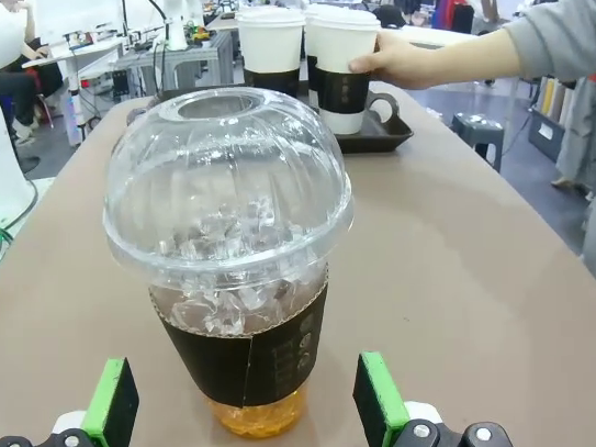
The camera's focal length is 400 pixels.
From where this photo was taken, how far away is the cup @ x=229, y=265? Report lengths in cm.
10.7
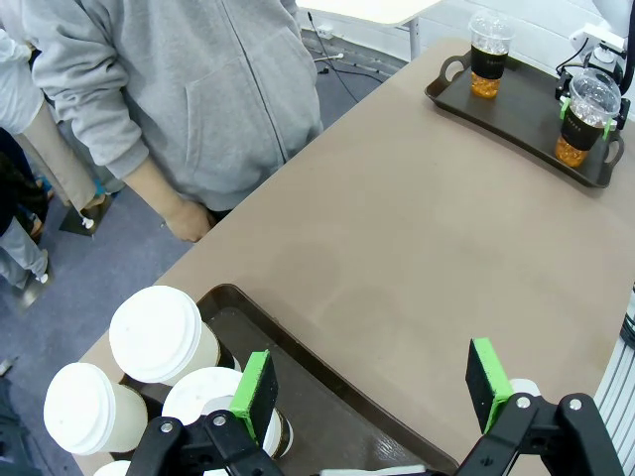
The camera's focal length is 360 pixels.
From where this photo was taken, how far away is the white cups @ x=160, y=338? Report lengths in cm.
27.5
